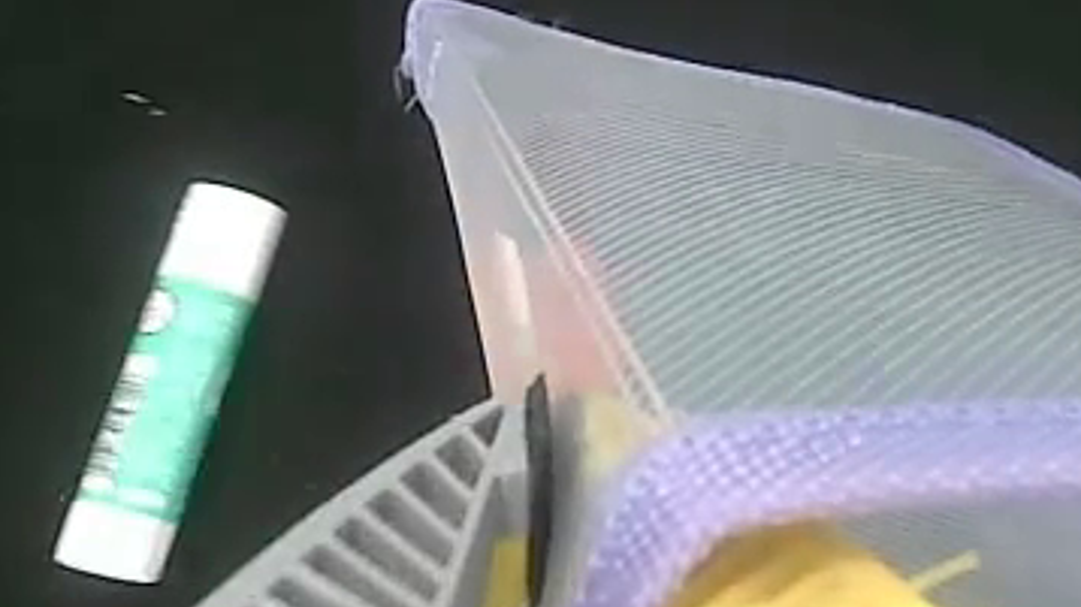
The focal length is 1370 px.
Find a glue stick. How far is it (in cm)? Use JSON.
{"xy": [125, 511], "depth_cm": 28.5}
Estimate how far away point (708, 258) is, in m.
0.171
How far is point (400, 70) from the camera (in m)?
0.324
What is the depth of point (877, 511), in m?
0.106
